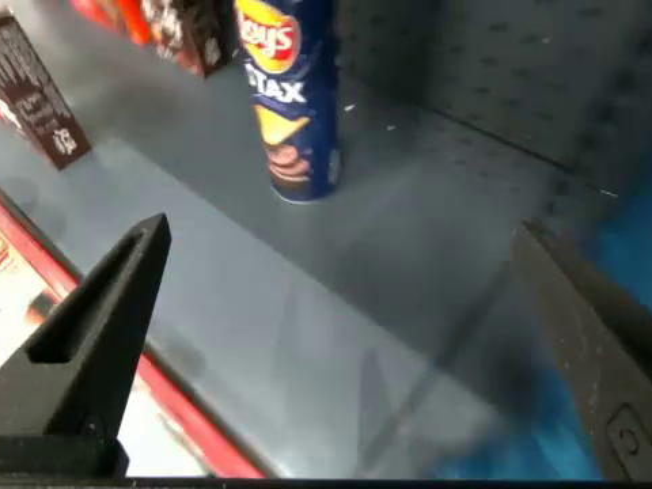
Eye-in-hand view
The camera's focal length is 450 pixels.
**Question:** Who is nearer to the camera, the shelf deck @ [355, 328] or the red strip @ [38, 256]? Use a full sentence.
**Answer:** Of the shelf deck @ [355, 328] and the red strip @ [38, 256], the lower depth value goes to the shelf deck.

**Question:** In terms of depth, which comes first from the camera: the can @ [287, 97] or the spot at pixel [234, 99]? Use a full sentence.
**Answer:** When the can @ [287, 97] and the spot at pixel [234, 99] are compared by distance to the camera, the closer is the can @ [287, 97].

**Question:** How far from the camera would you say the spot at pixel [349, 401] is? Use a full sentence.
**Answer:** In camera coordinates, the spot at pixel [349, 401] has a depth of 308 millimeters.

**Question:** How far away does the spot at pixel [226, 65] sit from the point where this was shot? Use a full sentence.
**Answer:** The spot at pixel [226, 65] is at a depth of 525 millimeters.

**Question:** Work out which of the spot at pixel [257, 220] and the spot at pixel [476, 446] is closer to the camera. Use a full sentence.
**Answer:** Comparing how far the spot at pixel [257, 220] and the spot at pixel [476, 446] are from the camera, the nearer is the spot at pixel [476, 446].

